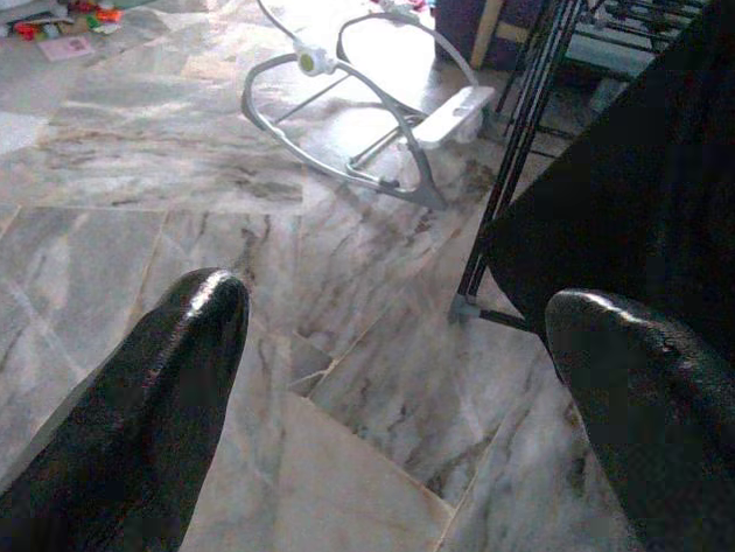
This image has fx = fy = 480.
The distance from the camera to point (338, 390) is 82.1 cm.
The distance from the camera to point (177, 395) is 6.6 cm.
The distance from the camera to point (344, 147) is 125.5 cm.
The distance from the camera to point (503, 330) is 94.1 cm.
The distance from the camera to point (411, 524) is 70.3 cm.
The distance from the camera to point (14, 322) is 82.7 cm.
